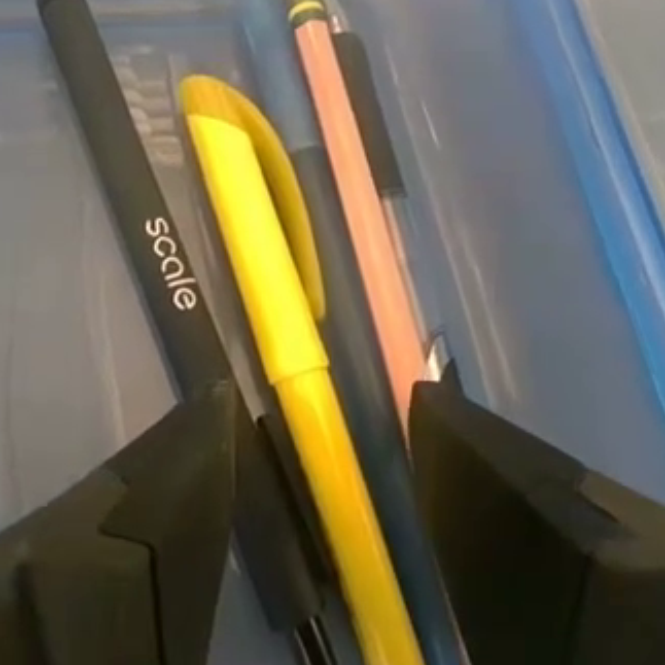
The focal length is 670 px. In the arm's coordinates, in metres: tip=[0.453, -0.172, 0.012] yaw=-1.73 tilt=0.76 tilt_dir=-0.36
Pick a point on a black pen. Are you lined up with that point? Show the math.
Black pen: pixel (272, 546)
Spot straight below the gripper: (312, 440)
Gap right in the picture ≈ -0.006 m
Gap up in the picture ≈ -0.018 m
Picture right, in the arm's axes = (cos(yaw), sin(yaw)) = (cos(-1.73), sin(-1.73)) = (-0.159, -0.987)
Picture up, in the arm's axes = (-sin(yaw), cos(yaw)) = (0.987, -0.159)
Move = gap right × picture right + gap up × picture up = -0.006 × (-0.159, -0.987) + (-0.018) × (0.987, -0.159) = (-0.017, 0.009) m
Target = tip + move = (0.453, -0.172) + (-0.017, 0.009) = (0.436, -0.163) m
Distance to move = √((-0.017)² + 0.009²) = 0.019 m
Lined up (within 0.02 m)? 0.019 < 0.02, so yes
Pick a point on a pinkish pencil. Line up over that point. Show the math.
Pinkish pencil: pixel (369, 231)
Spot straight below the gripper: (312, 440)
Gap right in the picture ≈ 0.013 m
Gap up in the picture ≈ 0.042 m
Picture right, in the arm's axes = (cos(yaw), sin(yaw)) = (cos(-1.73), sin(-1.73)) = (-0.159, -0.987)
Picture up, in the arm's axes = (-sin(yaw), cos(yaw)) = (0.987, -0.159)
Move = gap right × picture right + gap up × picture up = 0.013 × (-0.159, -0.987) + 0.042 × (0.987, -0.159) = (0.039, -0.020) m
Target = tip + move = (0.453, -0.172) + (0.039, -0.020) = (0.492, -0.192) m
Distance to move = √(0.039² + (-0.020)²) = 0.044 m
Lined up to begin with (within 0.02 m)? 0.044 ≥ 0.02, so no
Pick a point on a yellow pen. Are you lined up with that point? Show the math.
Yellow pen: pixel (250, 176)
Spot straight below the gripper: (312, 440)
Gap right in the picture ≈ -0.012 m
Gap up in the picture ≈ 0.050 m
Picture right, in the arm's axes = (cos(yaw), sin(yaw)) = (cos(-1.73), sin(-1.73)) = (-0.159, -0.987)
Picture up, in the arm's axes = (-sin(yaw), cos(yaw)) = (0.987, -0.159)
Move = gap right × picture right + gap up × picture up = -0.012 × (-0.159, -0.987) + 0.050 × (0.987, -0.159) = (0.051, 0.004) m
Target = tip + move = (0.453, -0.172) + (0.051, 0.004) = (0.504, -0.168) m
Distance to move = √(0.051² + 0.004²) = 0.051 m
Lined up (within 0.02 m)? 0.051 ≥ 0.02, so no
